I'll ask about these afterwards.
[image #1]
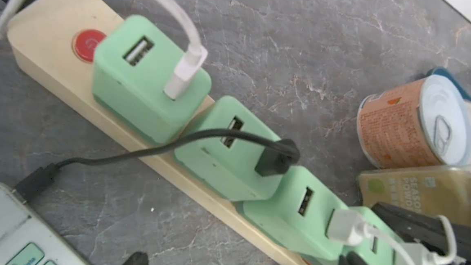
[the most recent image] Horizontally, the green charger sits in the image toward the left.
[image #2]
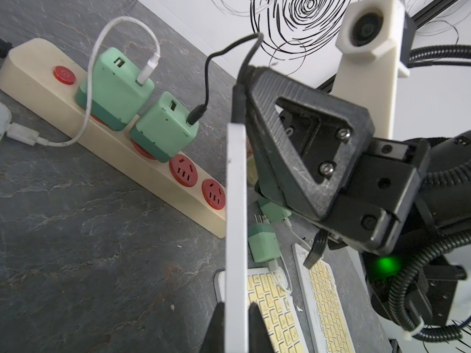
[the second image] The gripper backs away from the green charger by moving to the right.
